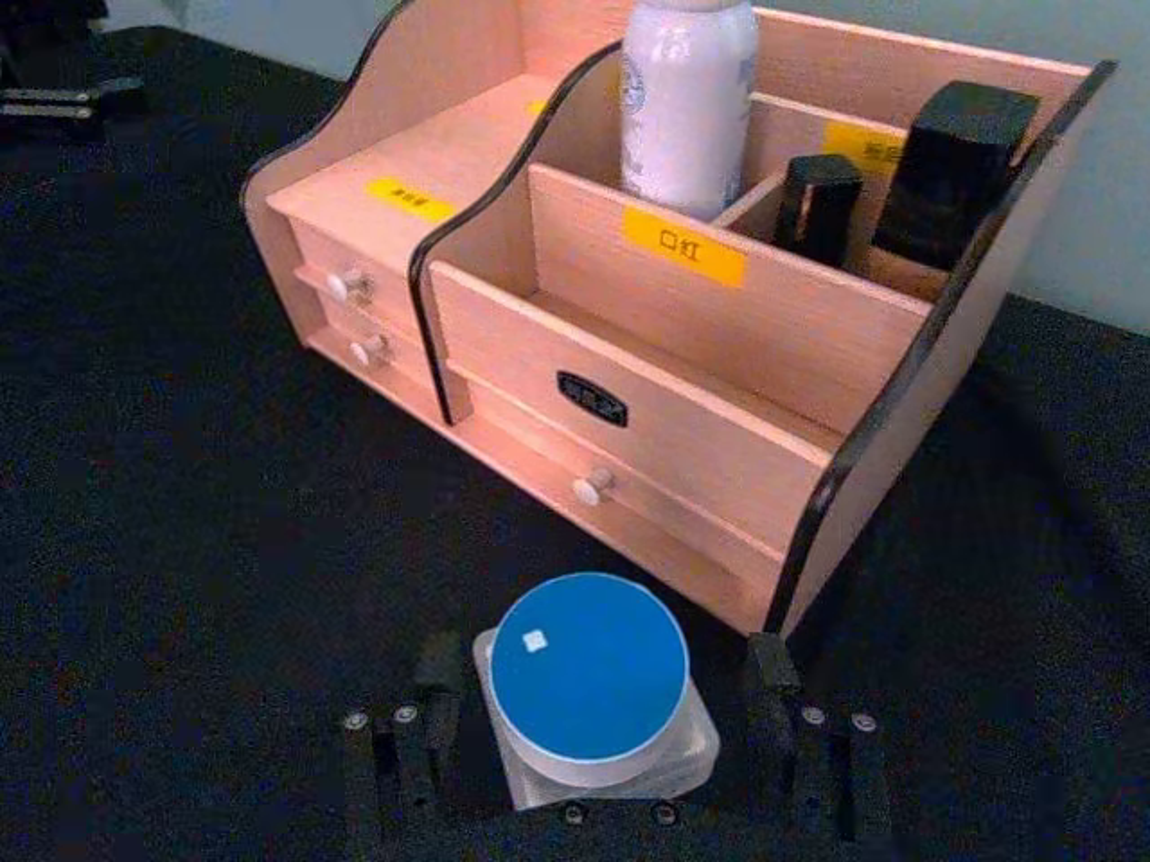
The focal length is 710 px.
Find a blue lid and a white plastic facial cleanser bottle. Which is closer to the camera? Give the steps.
Blue lid: pixel (588, 654), depth ≈ 19.0 cm
White plastic facial cleanser bottle: pixel (689, 49), depth ≈ 21.8 cm
Compare the depths: 19.0 < 21.8
Closer: blue lid
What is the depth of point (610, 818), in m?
0.10
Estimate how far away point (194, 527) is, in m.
0.30
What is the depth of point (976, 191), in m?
0.20
